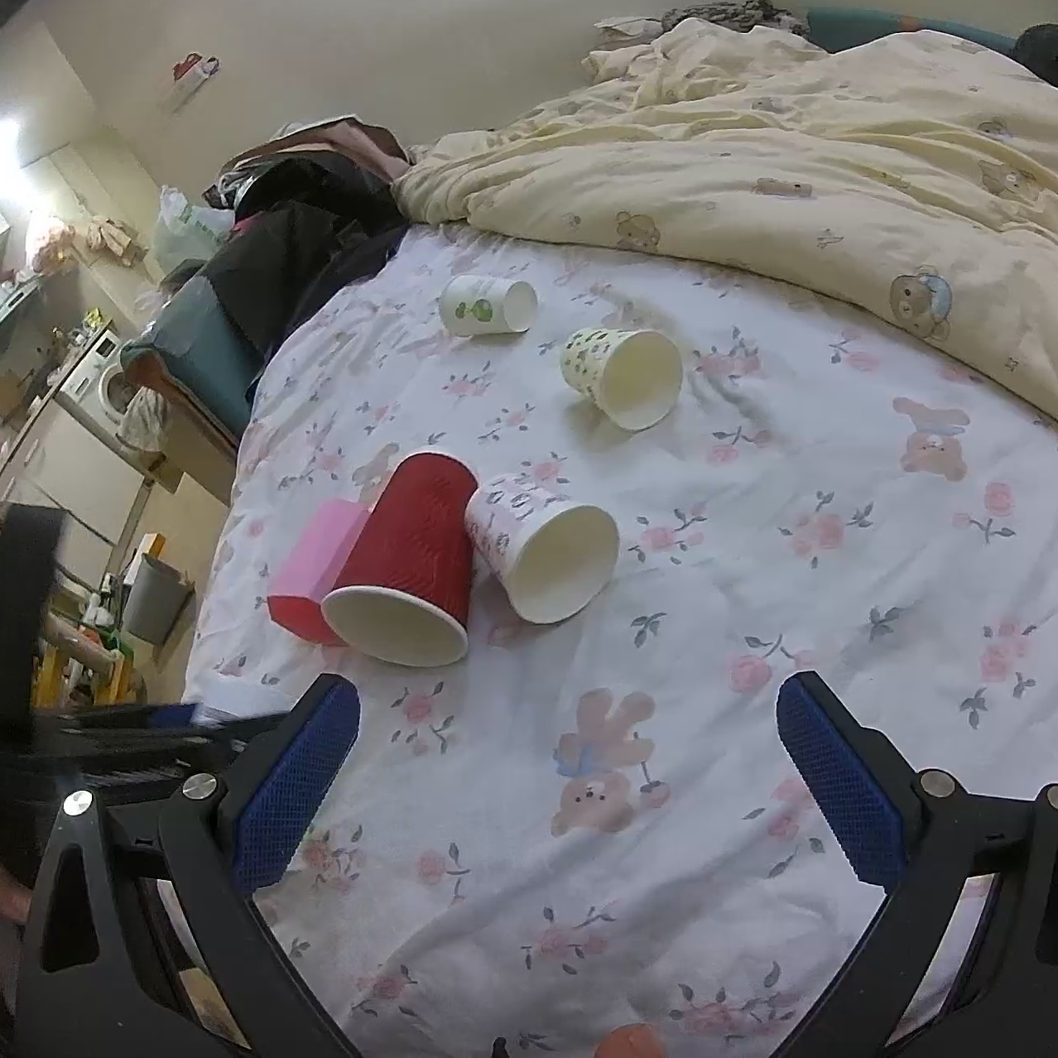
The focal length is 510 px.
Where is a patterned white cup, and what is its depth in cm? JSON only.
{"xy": [553, 551], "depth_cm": 27.1}
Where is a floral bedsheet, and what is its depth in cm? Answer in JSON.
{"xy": [567, 835], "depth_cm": 21.2}
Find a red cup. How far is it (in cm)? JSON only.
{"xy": [396, 603], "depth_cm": 25.1}
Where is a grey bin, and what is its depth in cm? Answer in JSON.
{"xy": [157, 596], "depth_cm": 121.6}
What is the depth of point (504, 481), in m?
0.292
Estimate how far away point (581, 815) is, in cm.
21.6
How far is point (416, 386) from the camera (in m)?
0.480
